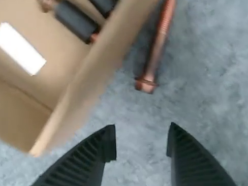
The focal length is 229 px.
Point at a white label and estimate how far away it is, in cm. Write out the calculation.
Position in the image: (19, 47)
Opposite edges: (10, 57), (26, 40)
Size in pixels = sqrt((26 - 10)^2 + (57 - 40)^2) = 23 px
Real size ≈ 2.1 cm
Depth = focal length * real size / size in pixels = 229 * 2.1 / 23 = 20.9 cm
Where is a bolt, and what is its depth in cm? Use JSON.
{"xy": [155, 47], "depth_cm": 17.0}
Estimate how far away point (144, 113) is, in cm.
18.7
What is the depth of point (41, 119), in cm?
18.0
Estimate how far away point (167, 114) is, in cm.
18.4
